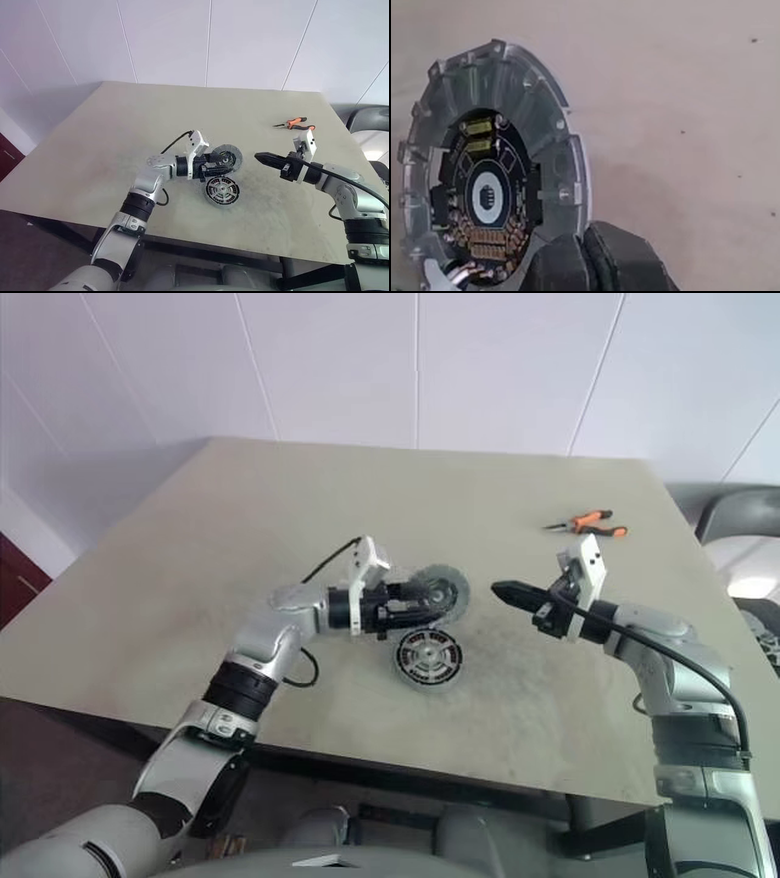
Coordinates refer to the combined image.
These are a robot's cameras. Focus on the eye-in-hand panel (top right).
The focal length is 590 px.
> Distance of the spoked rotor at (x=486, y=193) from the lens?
15.7 centimeters.
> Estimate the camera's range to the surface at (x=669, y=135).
30.2 centimeters.
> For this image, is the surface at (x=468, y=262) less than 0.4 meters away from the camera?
Yes.
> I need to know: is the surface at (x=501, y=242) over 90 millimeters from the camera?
Yes.
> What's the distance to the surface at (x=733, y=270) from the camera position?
22.8 centimeters.
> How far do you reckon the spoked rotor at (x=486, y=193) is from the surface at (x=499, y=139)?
1.7 centimeters.
